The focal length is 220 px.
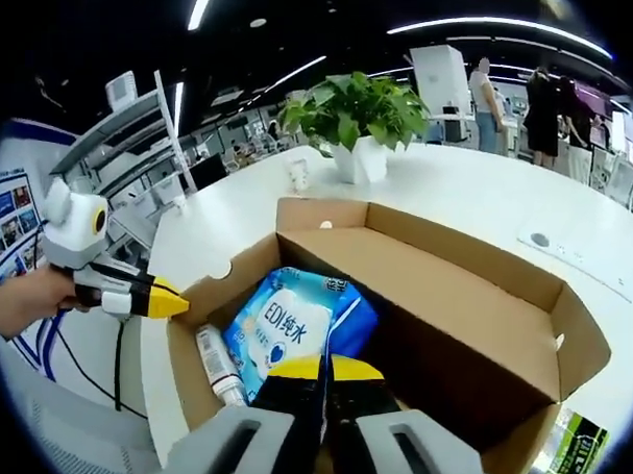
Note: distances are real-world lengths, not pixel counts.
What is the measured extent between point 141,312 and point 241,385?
121 mm

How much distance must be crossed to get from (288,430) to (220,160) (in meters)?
2.913

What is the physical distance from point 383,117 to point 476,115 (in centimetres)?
233.4

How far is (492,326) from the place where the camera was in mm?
102

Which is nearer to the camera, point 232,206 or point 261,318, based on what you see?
point 261,318

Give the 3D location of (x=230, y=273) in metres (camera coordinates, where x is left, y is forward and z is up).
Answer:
(0.095, 0.228, -0.039)

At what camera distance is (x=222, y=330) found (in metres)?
0.222

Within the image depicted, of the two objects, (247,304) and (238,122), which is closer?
(247,304)

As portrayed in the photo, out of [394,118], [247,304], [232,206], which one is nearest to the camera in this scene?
[247,304]

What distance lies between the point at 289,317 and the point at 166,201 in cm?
220.0

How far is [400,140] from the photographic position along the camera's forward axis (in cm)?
51.0

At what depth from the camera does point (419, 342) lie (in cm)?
11.6

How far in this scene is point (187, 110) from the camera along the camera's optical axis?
172.07 inches

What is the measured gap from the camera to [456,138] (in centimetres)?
333.4

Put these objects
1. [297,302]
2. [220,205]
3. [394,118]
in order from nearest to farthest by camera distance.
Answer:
[297,302], [394,118], [220,205]

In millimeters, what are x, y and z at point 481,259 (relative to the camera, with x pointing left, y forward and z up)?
(-184, 196, -23)

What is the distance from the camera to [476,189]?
0.414m

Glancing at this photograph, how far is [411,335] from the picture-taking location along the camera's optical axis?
12.1 cm

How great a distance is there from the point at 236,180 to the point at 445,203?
1077 millimetres

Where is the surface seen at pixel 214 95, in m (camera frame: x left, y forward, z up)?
(2.620, 4.334, 3.659)

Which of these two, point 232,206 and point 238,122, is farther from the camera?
point 238,122

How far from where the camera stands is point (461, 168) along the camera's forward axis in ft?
1.783

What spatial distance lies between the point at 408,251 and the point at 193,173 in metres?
2.652
